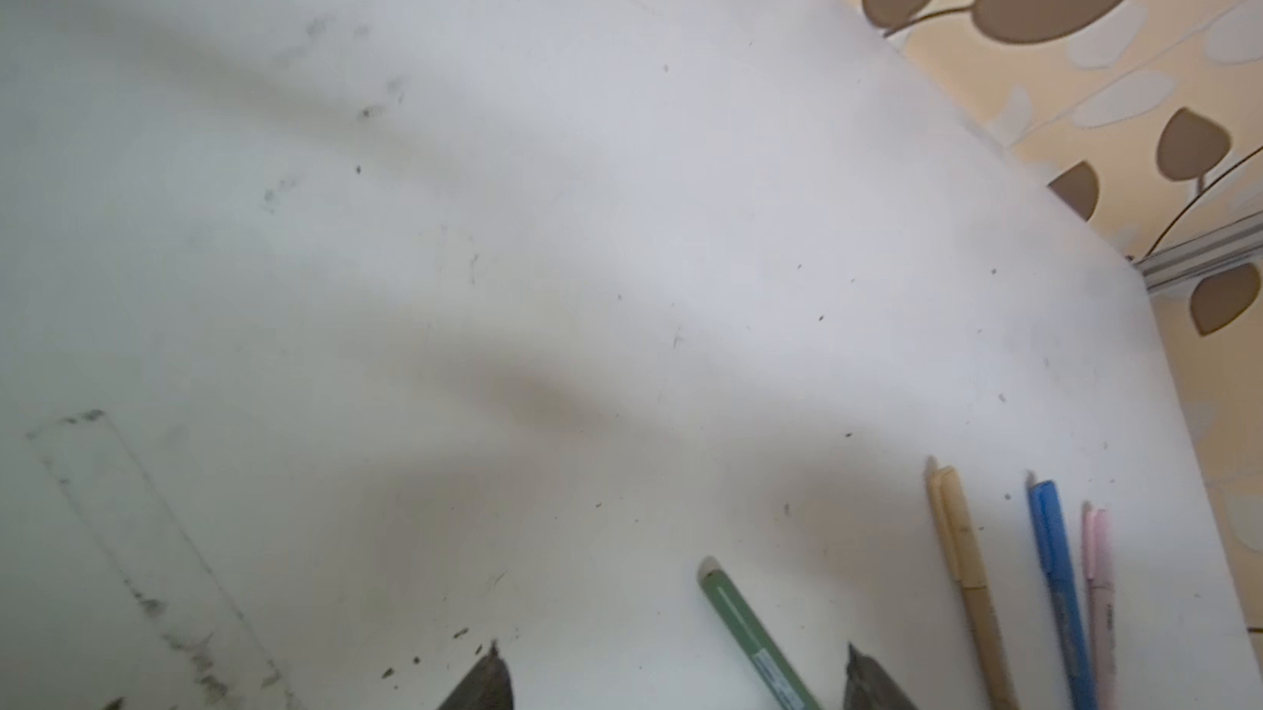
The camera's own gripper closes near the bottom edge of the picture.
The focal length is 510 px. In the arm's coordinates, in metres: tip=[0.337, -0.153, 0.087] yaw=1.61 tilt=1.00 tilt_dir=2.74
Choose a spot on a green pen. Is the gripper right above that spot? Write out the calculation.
Green pen: pixel (768, 665)
Where the gripper would land: (536, 667)
Error right in the image ≈ 0.086 m
Error up in the image ≈ -0.002 m
Image right, in the arm's axes = (cos(yaw), sin(yaw)) = (cos(1.61), sin(1.61)) = (-0.039, 0.999)
Image up, in the arm's axes = (-sin(yaw), cos(yaw)) = (-0.999, -0.039)
Move = error right × image right + error up × image up = 0.086 × (-0.039, 0.999) + (-0.002) × (-0.999, -0.039) = (-0.001, 0.086) m
Target = tip + move = (0.337, -0.153) + (-0.001, 0.086) = (0.336, -0.067) m
Length of the move = √((-0.001)² + 0.086²) = 0.086 m
Lined up (within 0.02 m)? 0.086 ≥ 0.02, so no
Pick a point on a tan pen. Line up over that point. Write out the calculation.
Tan pen: pixel (975, 604)
Where the gripper would land: (536, 667)
Error right in the image ≈ 0.225 m
Error up in the image ≈ 0.018 m
Image right, in the arm's axes = (cos(yaw), sin(yaw)) = (cos(1.61), sin(1.61)) = (-0.039, 0.999)
Image up, in the arm's axes = (-sin(yaw), cos(yaw)) = (-0.999, -0.039)
Move = error right × image right + error up × image up = 0.225 × (-0.039, 0.999) + 0.018 × (-0.999, -0.039) = (-0.027, 0.224) m
Target = tip + move = (0.337, -0.153) + (-0.027, 0.224) = (0.310, 0.071) m
Length of the move = √((-0.027)² + 0.224²) = 0.226 m
Already lined up (within 0.02 m)? 0.226 ≥ 0.02, so no
